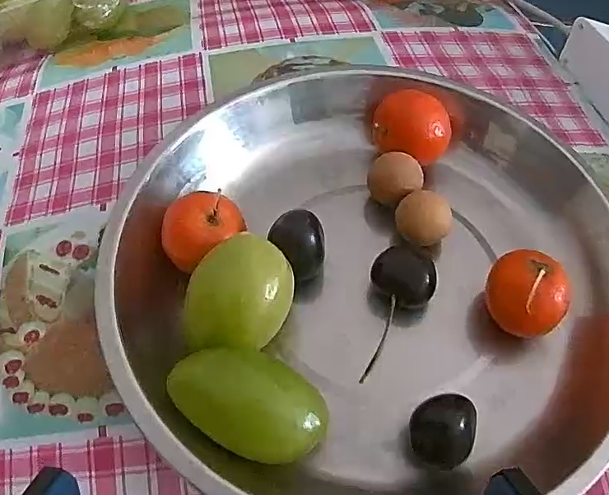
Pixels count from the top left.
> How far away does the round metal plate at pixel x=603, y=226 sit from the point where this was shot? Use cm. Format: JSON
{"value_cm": 21.0}
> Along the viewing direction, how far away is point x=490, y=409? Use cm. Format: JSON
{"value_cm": 18.7}
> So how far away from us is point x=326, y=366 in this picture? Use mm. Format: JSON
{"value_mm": 200}
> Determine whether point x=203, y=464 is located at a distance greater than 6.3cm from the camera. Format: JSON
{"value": true}
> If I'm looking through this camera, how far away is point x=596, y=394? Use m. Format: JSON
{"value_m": 0.173}
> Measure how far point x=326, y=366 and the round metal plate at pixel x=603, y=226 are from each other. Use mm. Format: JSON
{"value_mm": 147}
